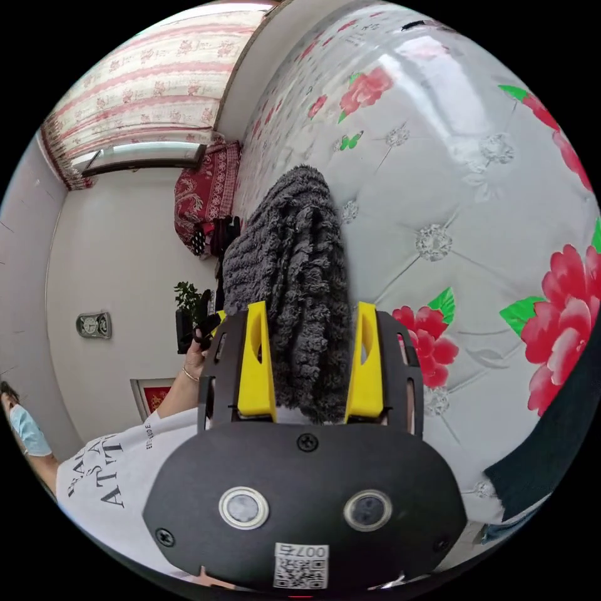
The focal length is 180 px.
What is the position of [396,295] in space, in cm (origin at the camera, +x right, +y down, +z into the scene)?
(10.9, -1.4, 17.6)

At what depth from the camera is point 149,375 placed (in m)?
1.973

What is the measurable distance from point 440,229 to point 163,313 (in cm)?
282.5

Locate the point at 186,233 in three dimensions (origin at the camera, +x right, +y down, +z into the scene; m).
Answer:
(-1.443, -0.967, 1.907)

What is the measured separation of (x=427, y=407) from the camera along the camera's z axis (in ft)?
0.448

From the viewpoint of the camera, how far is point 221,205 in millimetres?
1719

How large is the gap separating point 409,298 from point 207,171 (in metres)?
2.501

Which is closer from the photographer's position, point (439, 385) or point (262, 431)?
point (262, 431)

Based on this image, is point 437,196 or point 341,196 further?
point 341,196

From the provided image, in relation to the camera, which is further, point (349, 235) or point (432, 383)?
point (349, 235)

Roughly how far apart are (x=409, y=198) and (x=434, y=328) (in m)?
0.141

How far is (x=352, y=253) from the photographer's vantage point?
228 mm

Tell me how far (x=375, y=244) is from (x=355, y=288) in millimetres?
62

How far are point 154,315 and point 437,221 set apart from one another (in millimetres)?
2880

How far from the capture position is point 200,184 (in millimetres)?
1605

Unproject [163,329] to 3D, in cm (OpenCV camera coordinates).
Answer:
(-191.8, 30.9, 208.0)

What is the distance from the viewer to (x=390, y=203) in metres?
0.171

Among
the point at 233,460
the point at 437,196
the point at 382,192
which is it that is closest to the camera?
the point at 233,460

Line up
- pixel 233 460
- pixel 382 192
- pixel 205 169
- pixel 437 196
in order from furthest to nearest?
pixel 205 169 → pixel 382 192 → pixel 437 196 → pixel 233 460

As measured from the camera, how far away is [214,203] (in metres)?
1.689

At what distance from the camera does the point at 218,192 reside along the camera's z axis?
1.692m

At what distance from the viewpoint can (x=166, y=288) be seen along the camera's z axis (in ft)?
6.837

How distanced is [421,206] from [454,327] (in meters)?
0.125
